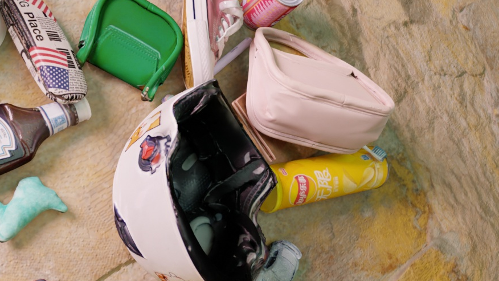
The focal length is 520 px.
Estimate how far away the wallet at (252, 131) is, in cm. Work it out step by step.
Edges: (236, 98), (275, 163)
Physical size across the line of sight ≈ 11.0 cm
Size in the image = sqrt((275 - 236)^2 + (163 - 98)^2) = 76 px
Depth = focal length * physical size / size in the image = 520 * 11.0 / 76 = 75.3 cm
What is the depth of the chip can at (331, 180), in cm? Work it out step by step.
Edges: (262, 202), (388, 173)
Physical size across the line of sight ≈ 19.6 cm
Size in the image = sqrt((388 - 262)^2 + (202 - 173)^2) = 129 px
Depth = focal length * physical size / size in the image = 520 * 19.6 / 129 = 79.0 cm
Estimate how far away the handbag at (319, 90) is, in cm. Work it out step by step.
Edges: (248, 52), (387, 122)
Physical size across the line of sight ≈ 22.5 cm
Size in the image = sqrt((387 - 248)^2 + (122 - 52)^2) = 156 px
Depth = focal length * physical size / size in the image = 520 * 22.5 / 156 = 75.0 cm
